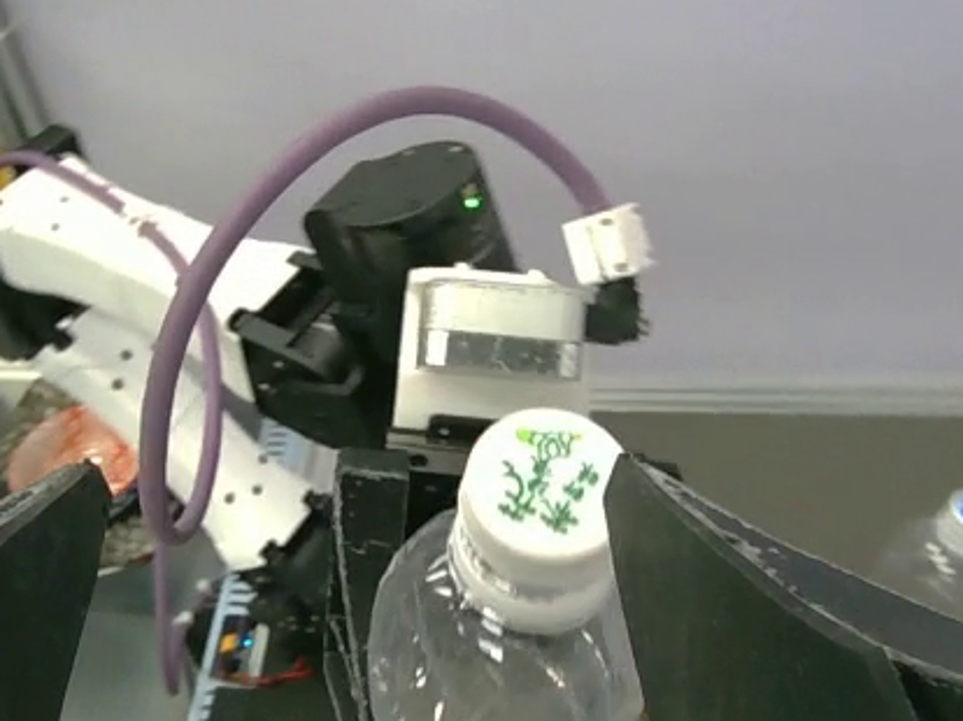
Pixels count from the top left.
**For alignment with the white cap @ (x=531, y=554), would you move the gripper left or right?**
Right

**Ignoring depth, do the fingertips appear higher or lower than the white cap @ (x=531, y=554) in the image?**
Higher

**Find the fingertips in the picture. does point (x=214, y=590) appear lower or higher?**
Lower

